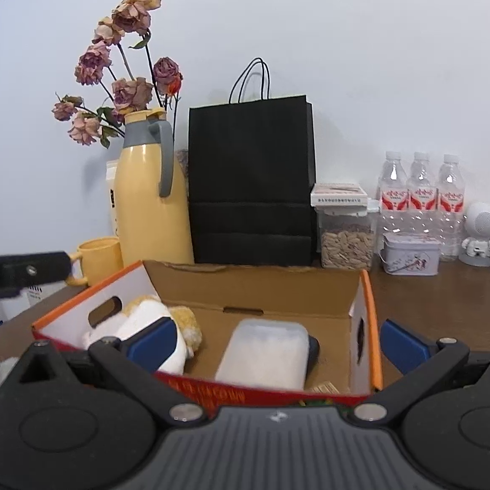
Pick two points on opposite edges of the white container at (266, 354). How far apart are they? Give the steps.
Actual span: about 6.5 cm
Edges: (225, 349), (307, 358)
Span in the image = sqrt((307 - 225)^2 + (358 - 349)^2) = 82 px
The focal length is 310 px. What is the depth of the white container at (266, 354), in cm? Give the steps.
Depth = focal length * actual span / span in the image = 310 * 6.5 / 82 = 24.6 cm
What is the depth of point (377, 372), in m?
0.194
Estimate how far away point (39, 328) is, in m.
0.247
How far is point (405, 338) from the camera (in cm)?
10.9
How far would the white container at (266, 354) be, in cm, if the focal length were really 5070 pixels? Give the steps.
Depth = focal length * actual span / span in the image = 5070 * 6.5 / 82 = 401.9 cm
